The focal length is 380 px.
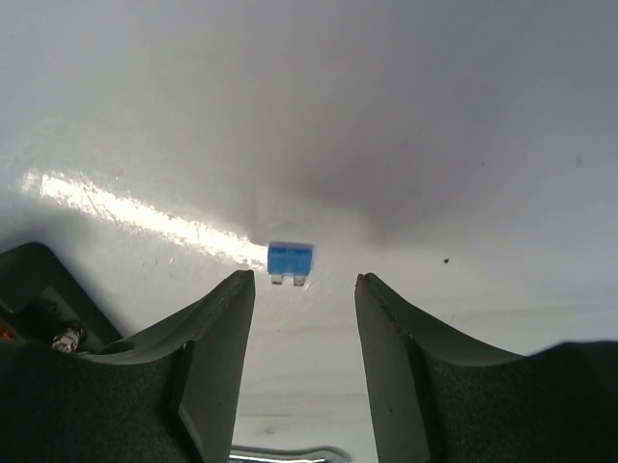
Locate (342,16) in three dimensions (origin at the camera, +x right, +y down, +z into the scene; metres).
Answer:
(0.010, -0.072, 0.124)

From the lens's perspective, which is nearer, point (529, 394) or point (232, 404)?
point (529, 394)

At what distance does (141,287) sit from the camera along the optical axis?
175 millimetres

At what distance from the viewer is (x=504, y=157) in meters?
0.147

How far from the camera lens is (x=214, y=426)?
0.308ft

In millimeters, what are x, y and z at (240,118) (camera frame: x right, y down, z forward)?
(-26, -43, 139)

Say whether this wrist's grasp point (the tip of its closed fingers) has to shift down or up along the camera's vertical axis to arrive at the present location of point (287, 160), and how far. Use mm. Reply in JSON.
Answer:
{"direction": "up", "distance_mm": 46}

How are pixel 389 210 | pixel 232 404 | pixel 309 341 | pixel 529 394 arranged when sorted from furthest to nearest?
pixel 309 341 → pixel 389 210 → pixel 232 404 → pixel 529 394

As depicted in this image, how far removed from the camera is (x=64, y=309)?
0.160 m

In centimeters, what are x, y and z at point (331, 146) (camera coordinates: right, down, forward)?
(0.8, -3.3, 14.4)

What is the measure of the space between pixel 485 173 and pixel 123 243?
0.505ft

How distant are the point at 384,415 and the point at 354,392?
0.116 metres

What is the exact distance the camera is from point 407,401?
79 millimetres

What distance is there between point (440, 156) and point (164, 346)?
0.120 m

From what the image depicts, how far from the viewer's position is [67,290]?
163mm

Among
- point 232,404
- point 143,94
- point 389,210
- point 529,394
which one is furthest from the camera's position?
point 389,210

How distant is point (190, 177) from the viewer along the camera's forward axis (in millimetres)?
150

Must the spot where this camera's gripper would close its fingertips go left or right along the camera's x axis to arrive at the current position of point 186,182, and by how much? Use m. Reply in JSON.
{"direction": "left", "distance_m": 0.044}

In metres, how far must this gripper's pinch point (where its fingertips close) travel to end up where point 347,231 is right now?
0.031

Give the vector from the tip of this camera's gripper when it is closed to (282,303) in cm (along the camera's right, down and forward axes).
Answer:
(-0.8, 1.5, 3.1)

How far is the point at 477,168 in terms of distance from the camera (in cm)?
14.9

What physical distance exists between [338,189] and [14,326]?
14.2cm

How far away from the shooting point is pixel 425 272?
6.79 inches

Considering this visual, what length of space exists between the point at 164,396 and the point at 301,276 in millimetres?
113

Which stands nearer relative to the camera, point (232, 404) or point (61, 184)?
point (232, 404)

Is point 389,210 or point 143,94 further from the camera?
point 389,210

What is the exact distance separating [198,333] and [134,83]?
0.320ft
